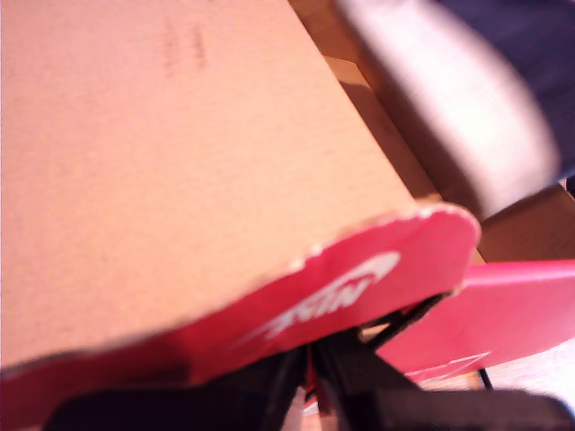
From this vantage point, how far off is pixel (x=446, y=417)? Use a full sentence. The camera sees pixel (x=446, y=417) at a depth of 0.053 metres.
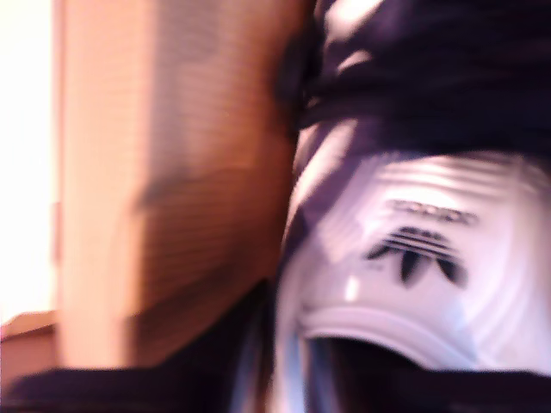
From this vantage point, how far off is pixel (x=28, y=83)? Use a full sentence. The camera sees pixel (x=28, y=83) at a depth of 0.259 metres.
